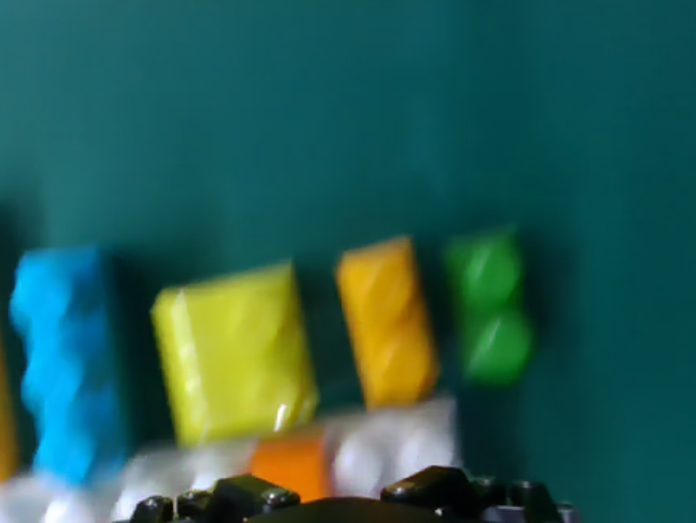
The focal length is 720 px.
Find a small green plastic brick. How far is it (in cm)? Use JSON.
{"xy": [481, 257], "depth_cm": 32.9}
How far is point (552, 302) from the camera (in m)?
0.370
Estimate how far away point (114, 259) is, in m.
0.347
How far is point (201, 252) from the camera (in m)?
0.353
